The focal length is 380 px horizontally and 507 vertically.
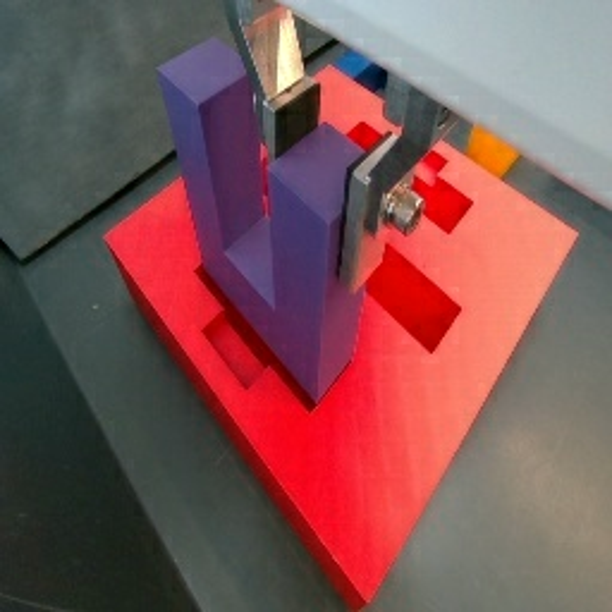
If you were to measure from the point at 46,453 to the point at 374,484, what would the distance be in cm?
16.4

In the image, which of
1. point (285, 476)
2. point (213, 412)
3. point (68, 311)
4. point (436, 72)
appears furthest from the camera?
point (68, 311)

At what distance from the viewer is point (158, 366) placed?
27.0 cm

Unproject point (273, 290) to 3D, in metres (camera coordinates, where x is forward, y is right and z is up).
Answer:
(0.189, -0.013, 0.007)

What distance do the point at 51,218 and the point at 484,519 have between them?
1.217 feet

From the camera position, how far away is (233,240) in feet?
0.660

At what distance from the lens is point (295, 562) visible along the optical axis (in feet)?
0.698

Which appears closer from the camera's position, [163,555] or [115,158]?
[163,555]

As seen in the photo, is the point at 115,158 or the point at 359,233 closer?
the point at 359,233

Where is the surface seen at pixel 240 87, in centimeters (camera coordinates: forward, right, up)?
(15.9, -2.5, 7.1)

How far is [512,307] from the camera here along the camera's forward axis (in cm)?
22.6

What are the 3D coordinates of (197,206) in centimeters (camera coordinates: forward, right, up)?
(19.8, -5.4, 4.0)

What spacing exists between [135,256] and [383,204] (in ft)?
0.612

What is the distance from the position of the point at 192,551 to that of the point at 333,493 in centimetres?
9.5

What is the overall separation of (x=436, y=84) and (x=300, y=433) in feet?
0.487

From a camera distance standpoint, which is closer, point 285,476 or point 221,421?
point 285,476

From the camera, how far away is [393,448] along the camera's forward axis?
0.619 ft

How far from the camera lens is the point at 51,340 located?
0.276 m

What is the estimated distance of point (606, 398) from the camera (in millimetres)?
257

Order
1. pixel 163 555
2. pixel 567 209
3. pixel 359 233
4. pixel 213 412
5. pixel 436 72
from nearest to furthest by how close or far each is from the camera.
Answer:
pixel 436 72
pixel 359 233
pixel 163 555
pixel 213 412
pixel 567 209

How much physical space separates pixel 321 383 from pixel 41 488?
134mm

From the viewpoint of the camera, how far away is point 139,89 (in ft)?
1.148

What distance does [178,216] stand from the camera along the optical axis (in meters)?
0.261
